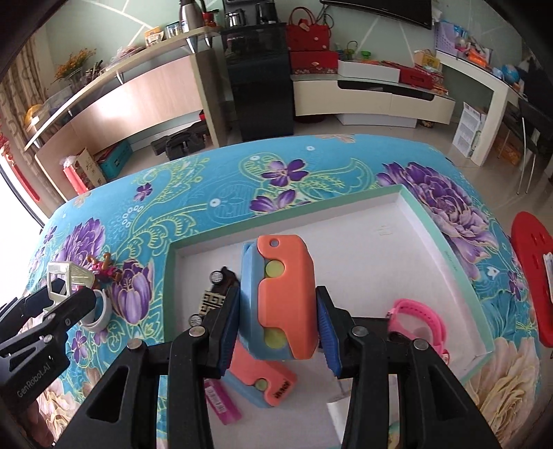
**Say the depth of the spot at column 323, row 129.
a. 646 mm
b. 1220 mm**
b

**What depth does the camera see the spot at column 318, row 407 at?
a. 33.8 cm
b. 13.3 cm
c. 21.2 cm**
b

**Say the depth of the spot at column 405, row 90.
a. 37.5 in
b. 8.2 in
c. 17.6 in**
a

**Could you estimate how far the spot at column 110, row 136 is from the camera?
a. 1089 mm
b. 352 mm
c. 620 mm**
a

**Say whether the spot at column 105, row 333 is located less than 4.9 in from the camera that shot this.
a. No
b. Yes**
a

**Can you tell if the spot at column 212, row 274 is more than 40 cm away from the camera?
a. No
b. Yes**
a

